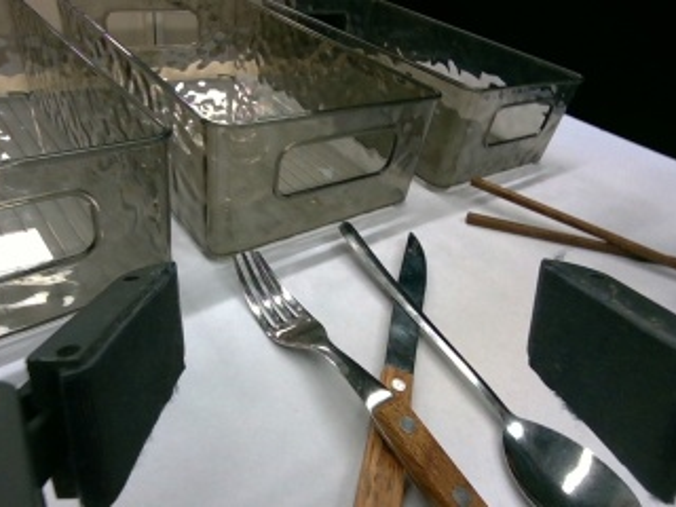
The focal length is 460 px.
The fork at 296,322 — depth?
21.1 cm
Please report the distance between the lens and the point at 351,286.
24.4 cm
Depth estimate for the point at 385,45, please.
52.8 cm
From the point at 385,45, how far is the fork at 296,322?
42.4 cm
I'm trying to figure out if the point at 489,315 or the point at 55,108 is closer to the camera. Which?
the point at 489,315
